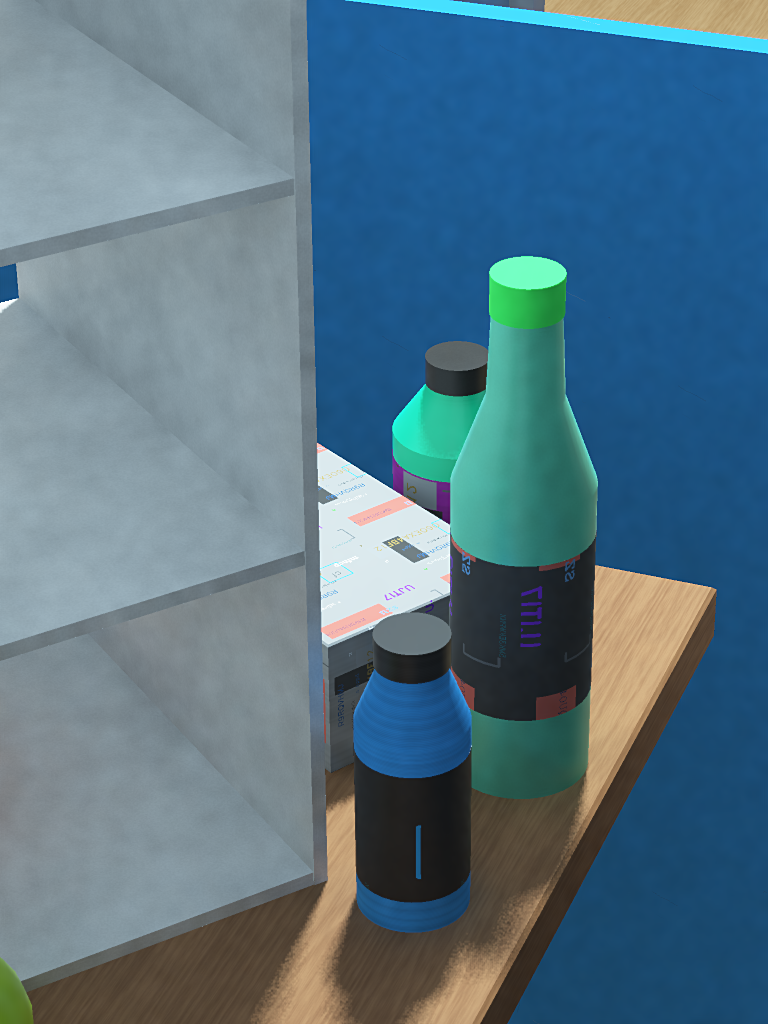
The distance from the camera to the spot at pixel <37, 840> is 113 cm.
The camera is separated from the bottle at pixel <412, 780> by 105 cm.
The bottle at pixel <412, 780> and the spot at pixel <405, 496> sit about 24 cm from each other.
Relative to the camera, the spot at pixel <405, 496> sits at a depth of 126 cm.
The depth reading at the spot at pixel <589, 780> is 117 cm.
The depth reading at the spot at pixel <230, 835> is 113 cm.
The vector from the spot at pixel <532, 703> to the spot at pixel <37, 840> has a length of 21 cm.
